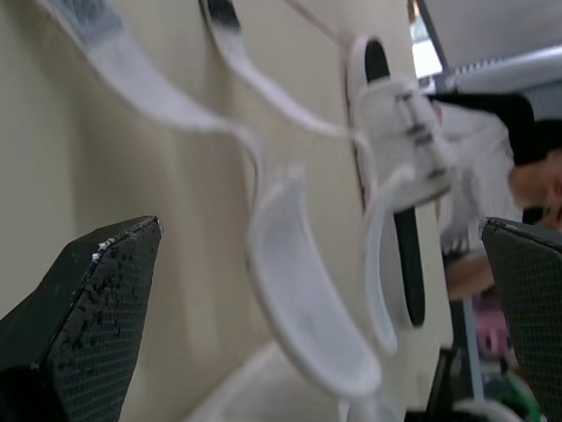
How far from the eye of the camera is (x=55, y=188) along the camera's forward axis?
0.130 m

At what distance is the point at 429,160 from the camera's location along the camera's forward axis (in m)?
0.376

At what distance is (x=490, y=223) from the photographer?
0.101 metres

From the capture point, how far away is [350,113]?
38.9cm

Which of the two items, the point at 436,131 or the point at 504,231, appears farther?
the point at 436,131

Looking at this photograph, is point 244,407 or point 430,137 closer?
point 244,407

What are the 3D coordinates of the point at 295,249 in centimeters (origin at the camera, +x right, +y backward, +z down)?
(0.4, -13.8, 1.1)

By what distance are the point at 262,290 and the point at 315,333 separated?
0.074 ft

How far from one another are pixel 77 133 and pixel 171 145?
0.043 metres

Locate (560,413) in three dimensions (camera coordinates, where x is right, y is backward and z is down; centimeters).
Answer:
(4.5, -7.6, 3.3)

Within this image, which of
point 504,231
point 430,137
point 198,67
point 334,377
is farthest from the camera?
point 430,137

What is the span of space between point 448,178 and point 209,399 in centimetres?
27.9

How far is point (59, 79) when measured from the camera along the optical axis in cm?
13.3

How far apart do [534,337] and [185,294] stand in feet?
0.402

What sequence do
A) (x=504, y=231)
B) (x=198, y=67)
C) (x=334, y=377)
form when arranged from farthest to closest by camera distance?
(x=198, y=67) → (x=334, y=377) → (x=504, y=231)

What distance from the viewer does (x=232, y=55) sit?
220 mm

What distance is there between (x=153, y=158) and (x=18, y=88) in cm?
5.1

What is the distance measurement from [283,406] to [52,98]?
0.406 feet

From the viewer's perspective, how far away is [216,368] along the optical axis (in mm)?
183

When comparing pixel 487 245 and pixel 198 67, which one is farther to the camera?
pixel 198 67

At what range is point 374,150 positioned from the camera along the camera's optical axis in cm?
38.5

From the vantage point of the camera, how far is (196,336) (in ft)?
0.577

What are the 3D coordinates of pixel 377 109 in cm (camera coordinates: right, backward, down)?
(7.9, -38.0, -8.4)
